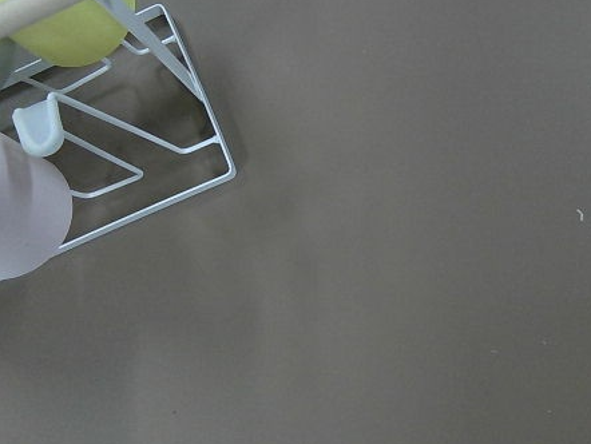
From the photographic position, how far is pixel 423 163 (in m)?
0.411

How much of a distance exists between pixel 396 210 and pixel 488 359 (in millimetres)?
112

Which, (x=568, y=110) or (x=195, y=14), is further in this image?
(x=195, y=14)

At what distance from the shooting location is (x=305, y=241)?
41.7 cm

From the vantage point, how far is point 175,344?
0.422 metres

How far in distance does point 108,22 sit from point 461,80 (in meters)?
0.226

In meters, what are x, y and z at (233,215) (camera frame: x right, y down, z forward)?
(-0.042, -0.004, 0.424)

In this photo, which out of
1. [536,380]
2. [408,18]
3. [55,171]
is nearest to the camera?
[55,171]

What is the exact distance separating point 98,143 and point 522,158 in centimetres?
28.9

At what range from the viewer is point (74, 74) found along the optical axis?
44.3cm

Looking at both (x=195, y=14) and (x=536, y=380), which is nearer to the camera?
(x=536, y=380)

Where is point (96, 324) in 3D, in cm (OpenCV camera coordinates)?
(-13.4, 6.9, 42.9)

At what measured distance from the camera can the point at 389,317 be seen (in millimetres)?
406

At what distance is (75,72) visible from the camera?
44.3 cm

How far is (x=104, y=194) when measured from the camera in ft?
1.427

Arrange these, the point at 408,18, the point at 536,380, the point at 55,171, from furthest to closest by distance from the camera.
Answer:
the point at 408,18 > the point at 536,380 > the point at 55,171

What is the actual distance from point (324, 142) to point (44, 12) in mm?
201

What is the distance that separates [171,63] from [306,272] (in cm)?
15.7

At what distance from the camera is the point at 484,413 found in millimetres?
394

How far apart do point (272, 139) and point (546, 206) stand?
0.187 meters

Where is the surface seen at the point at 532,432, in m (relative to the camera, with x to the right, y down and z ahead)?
(0.150, 0.133, 0.389)

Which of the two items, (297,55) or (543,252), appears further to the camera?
(297,55)

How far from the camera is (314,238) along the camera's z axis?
16.38 inches
